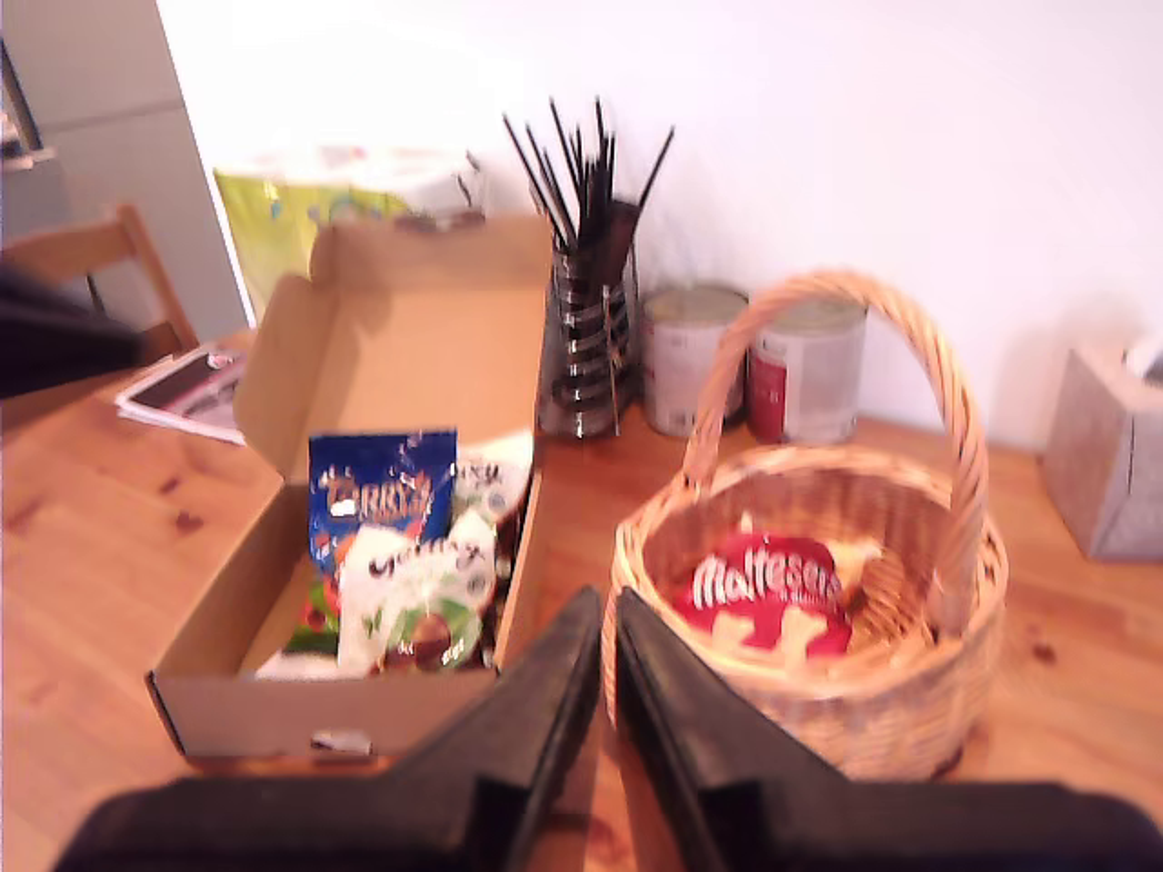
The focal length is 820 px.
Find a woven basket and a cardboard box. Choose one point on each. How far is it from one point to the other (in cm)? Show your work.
Woven basket: at (885, 709), depth ~ 37.0 cm
Cardboard box: at (1103, 453), depth ~ 56.0 cm
Offset in the image plane ~ 24.2 cm
Depth offset = 56.0 - 37.0 = 19.0 cm
Distance = sqrt(offset in the image plane**2 + depth offset**2) = sqrt(24.2**2 + 19.0**2) = 30.8 cm
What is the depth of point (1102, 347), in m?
0.600
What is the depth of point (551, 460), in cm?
76.1
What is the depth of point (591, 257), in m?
0.728
